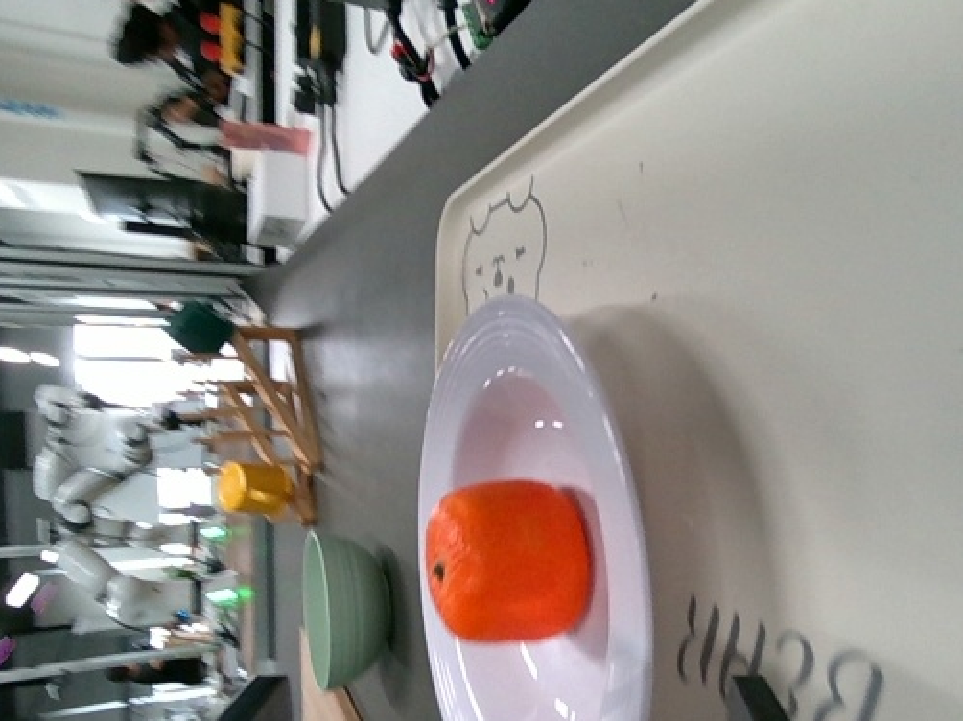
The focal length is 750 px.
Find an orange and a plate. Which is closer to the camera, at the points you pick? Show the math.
Orange: pixel (511, 562), depth ≈ 27.2 cm
Plate: pixel (536, 714), depth ≈ 31.1 cm
Compare the depths: 27.2 < 31.1
Closer: orange
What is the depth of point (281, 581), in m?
1.311
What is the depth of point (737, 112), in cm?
21.9
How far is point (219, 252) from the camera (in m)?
1.322
